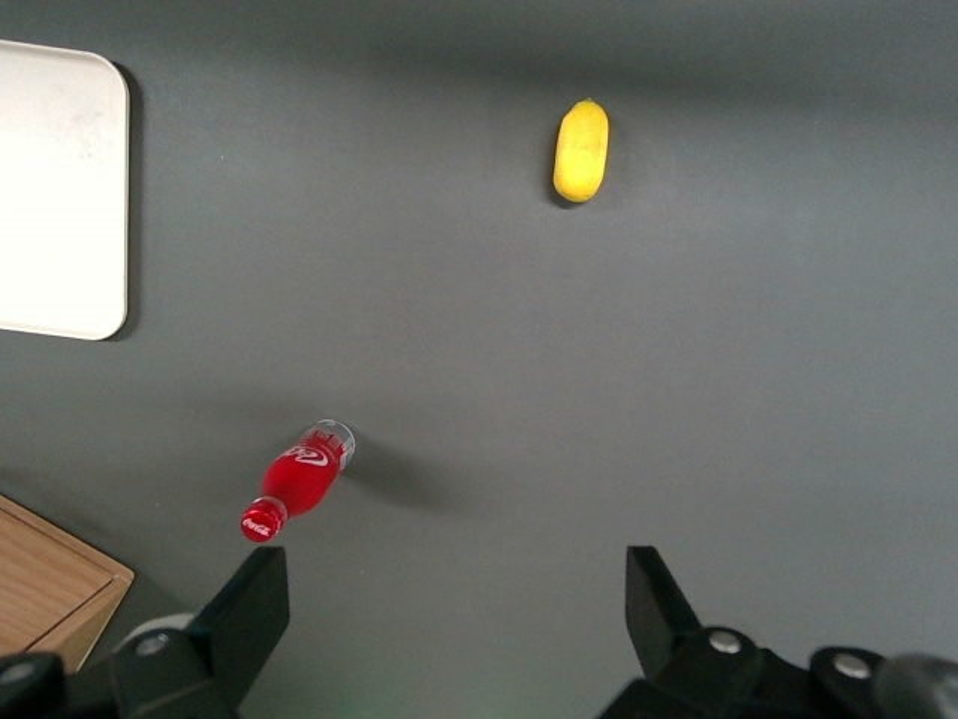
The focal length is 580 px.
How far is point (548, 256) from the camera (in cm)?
57.1
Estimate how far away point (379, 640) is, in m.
0.646
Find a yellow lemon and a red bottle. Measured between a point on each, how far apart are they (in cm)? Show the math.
Yellow lemon: pixel (584, 149), depth ≈ 50.5 cm
Red bottle: pixel (295, 478), depth ≈ 47.5 cm
Gap in the image plane ≈ 37.3 cm
Depth gap = 50.5 − 47.5 = 3.0 cm
Total distance = √(gap in the image plane² + depth gap²) = √(37.3² + 3.0²) = 37.4 cm
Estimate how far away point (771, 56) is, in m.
0.540
